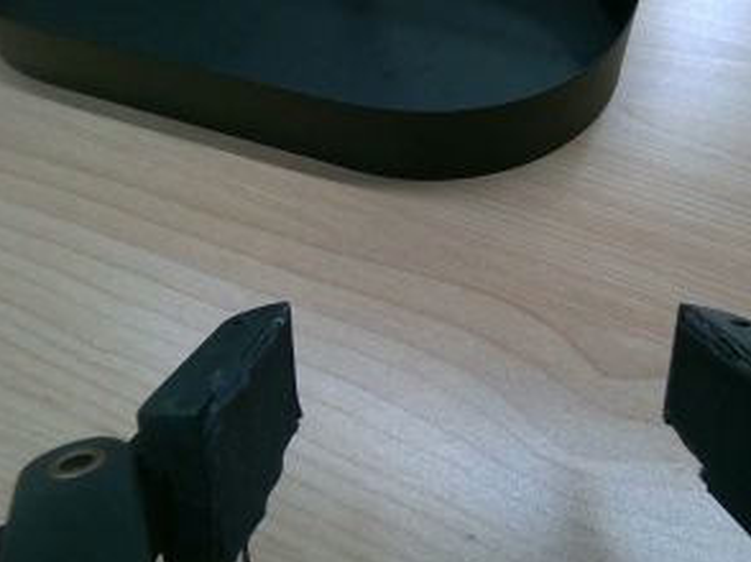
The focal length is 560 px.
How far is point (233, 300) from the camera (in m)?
0.17
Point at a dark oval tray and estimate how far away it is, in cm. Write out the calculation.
Location: (399, 88)
Edge pixels: (70, 89), (611, 89)
Size in the image = 611 - 70 = 541 px
Physical size ≈ 21.3 cm
Distance from the camera = focal length · physical size / size in the image = 560 · 21.3 / 541 = 22.0 cm
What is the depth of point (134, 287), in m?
0.17
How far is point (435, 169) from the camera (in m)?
0.19
